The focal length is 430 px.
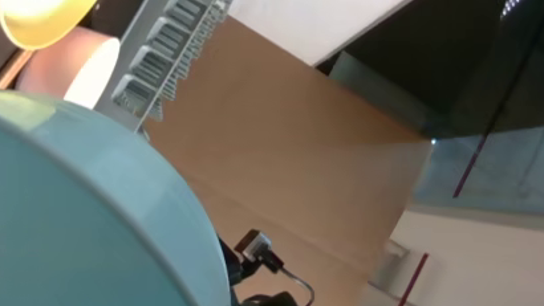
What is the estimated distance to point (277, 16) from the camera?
1.055 metres

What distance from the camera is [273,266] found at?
0.588 meters

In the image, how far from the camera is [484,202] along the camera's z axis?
6.513 ft

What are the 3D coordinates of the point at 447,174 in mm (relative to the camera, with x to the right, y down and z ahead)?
(863, 108, 2245)

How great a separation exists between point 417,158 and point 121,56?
107.3 centimetres

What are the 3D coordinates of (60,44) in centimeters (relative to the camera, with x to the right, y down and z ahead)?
(-17.9, -9.2, 34.8)

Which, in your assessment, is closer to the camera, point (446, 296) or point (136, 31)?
point (136, 31)

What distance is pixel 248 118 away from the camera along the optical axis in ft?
3.827

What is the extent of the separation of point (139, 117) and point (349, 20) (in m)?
0.651

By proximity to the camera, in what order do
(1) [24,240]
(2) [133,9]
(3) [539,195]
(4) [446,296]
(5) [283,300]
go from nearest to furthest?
(1) [24,240] < (2) [133,9] < (5) [283,300] < (3) [539,195] < (4) [446,296]

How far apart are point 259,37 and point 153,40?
71.6cm

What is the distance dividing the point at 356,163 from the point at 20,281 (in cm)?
120.8

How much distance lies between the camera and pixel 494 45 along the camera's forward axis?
1129mm

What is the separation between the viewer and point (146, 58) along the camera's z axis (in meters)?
0.492

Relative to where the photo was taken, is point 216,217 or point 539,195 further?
point 539,195

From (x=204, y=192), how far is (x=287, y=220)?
247mm

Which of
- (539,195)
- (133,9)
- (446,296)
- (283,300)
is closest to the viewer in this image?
(133,9)

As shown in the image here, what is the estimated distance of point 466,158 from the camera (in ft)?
6.996

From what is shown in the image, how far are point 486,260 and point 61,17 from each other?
6.563 ft

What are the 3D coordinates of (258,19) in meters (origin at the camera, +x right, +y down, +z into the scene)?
(-0.039, -0.338, 1.105)

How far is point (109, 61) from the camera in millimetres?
434

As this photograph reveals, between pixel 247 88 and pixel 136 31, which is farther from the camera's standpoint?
pixel 247 88

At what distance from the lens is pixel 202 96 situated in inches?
44.09
